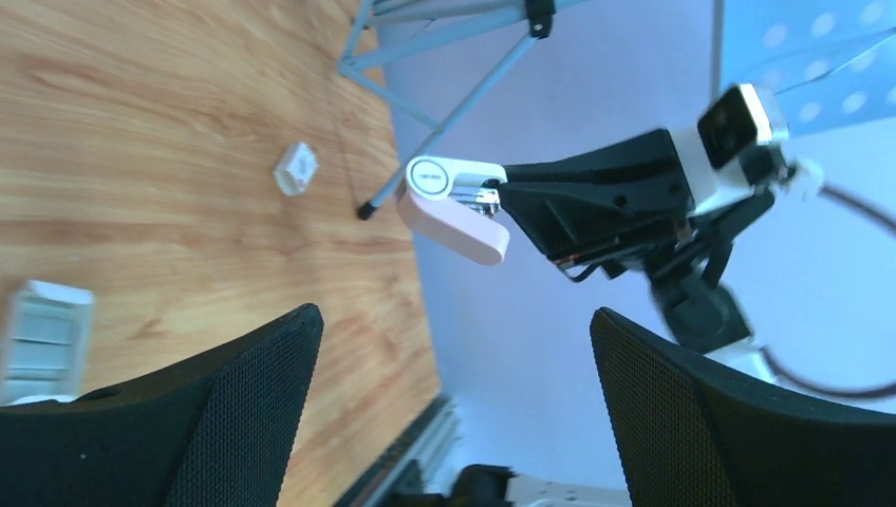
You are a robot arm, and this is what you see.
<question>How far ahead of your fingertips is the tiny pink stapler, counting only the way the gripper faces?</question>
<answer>Approx. 9.2 centimetres.</answer>
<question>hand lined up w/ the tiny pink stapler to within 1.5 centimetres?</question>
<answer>no</answer>
